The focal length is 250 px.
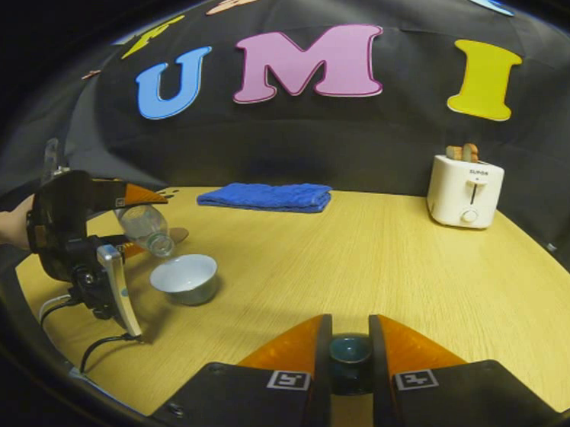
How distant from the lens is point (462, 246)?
35.0 centimetres

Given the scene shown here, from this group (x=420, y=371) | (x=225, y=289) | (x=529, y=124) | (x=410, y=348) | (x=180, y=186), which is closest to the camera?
(x=420, y=371)

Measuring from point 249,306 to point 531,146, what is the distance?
2.465 ft

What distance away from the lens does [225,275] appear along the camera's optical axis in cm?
33.1

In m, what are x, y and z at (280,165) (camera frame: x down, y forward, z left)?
(-0.156, 0.708, 0.017)

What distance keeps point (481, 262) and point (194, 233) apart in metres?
0.52

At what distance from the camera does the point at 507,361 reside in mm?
119

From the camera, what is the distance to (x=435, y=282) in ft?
0.88

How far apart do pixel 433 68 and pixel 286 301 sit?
609 millimetres

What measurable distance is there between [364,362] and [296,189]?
1.881ft

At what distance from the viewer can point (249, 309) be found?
257 millimetres

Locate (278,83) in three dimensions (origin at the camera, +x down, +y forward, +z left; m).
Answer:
(-0.376, 0.563, 0.037)

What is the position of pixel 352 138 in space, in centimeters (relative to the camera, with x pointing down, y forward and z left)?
(-21.9, 59.7, -16.0)

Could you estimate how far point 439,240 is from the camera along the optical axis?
1.250 ft

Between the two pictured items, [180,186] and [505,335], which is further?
[180,186]

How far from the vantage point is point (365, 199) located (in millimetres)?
624

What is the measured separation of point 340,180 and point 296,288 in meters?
0.46

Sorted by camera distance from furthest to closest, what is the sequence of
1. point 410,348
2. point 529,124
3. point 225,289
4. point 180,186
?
point 180,186
point 529,124
point 225,289
point 410,348

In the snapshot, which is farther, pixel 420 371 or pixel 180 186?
pixel 180 186

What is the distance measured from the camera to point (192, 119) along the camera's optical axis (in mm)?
702

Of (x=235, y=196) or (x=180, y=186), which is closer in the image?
(x=235, y=196)

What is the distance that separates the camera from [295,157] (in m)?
0.68

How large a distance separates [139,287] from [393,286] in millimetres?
352
